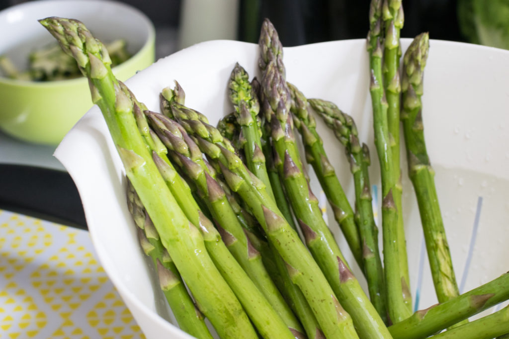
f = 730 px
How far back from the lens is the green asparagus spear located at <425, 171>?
Roughly 40.9cm.
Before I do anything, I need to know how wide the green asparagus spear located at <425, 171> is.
It's about 1.3cm across.
